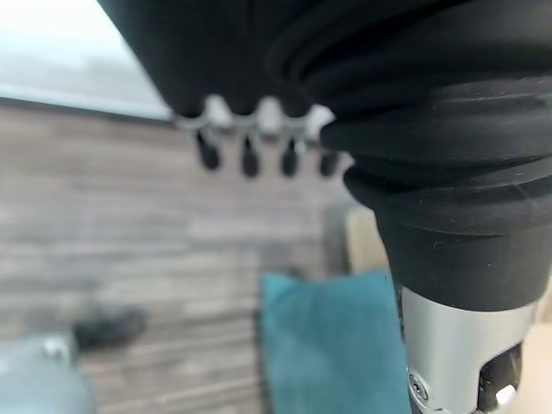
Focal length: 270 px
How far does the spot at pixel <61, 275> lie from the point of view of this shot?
About 51.8 centimetres.
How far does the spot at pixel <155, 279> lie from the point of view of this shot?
About 56.0 centimetres.
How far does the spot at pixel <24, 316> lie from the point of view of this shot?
About 48.7 centimetres.
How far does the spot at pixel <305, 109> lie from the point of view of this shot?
About 11.8 centimetres.
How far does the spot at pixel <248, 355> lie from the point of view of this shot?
About 56.5 centimetres.
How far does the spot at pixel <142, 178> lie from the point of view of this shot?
About 60.4 centimetres.
